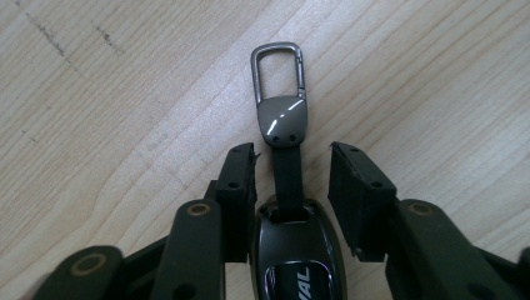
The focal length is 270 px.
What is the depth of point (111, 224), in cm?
13.7
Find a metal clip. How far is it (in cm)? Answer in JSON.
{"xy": [281, 109], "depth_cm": 11.1}
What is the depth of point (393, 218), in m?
0.07
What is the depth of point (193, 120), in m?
0.12
